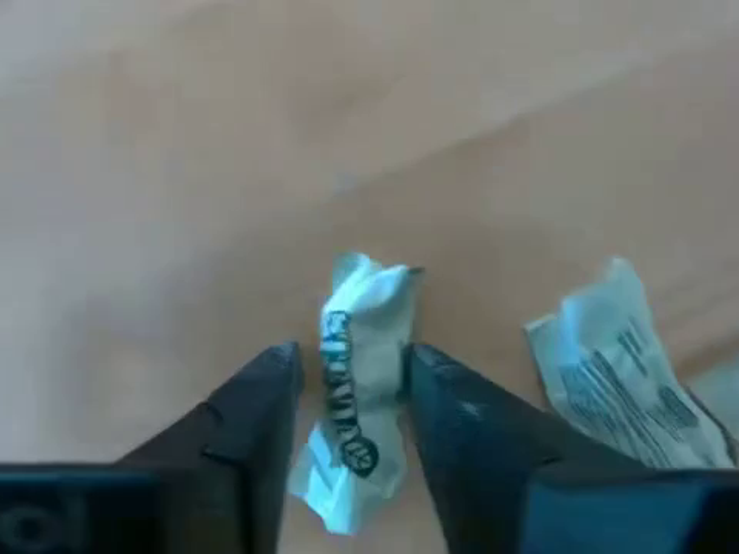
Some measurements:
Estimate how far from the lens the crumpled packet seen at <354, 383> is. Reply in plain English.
I'd say 0.100 metres.
